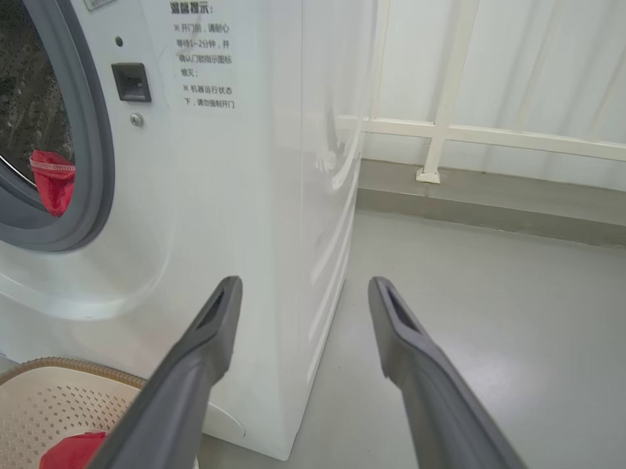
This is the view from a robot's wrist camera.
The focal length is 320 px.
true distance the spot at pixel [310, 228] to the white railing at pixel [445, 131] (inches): 30.5
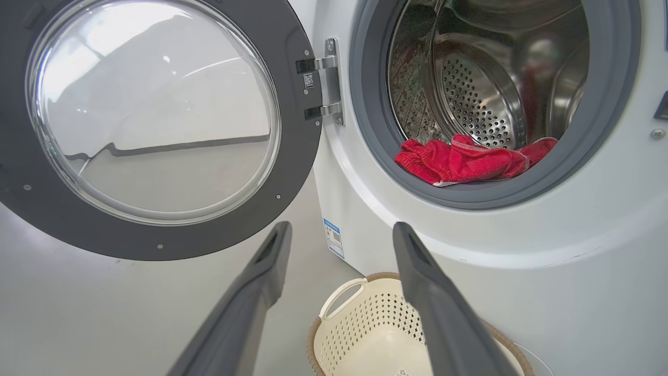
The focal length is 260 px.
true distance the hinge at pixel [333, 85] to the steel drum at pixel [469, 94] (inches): 15.3
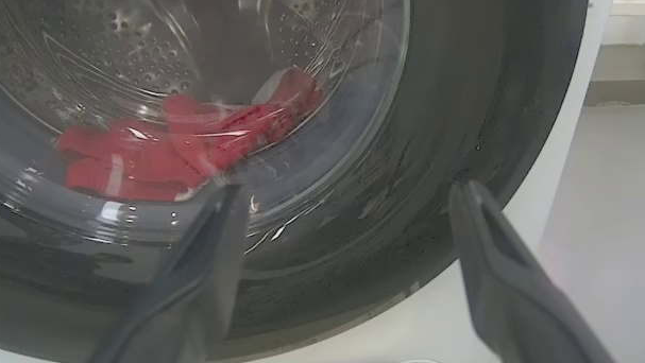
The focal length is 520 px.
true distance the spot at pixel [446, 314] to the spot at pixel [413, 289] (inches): 4.9
